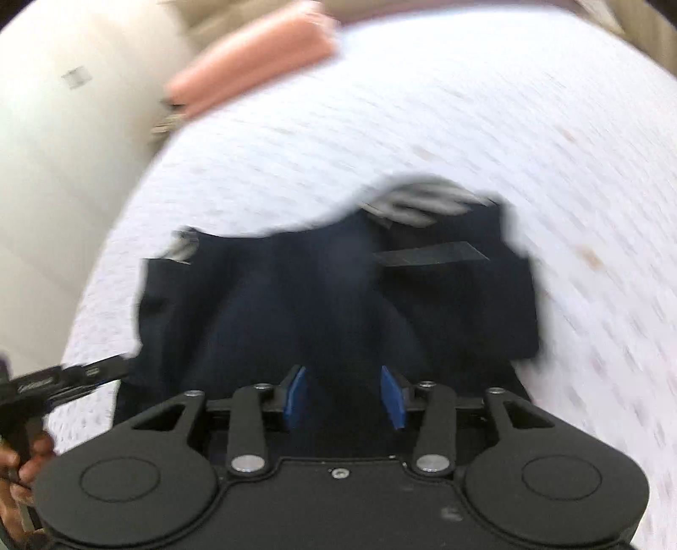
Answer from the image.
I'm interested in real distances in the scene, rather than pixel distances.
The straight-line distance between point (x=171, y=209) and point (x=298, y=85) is 19 inches.
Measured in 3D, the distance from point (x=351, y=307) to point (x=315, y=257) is 3 inches.
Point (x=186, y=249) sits 15 inches from the camera.
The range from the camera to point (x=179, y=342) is 12 inches.
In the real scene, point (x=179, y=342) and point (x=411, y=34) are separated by 41 inches, point to point.
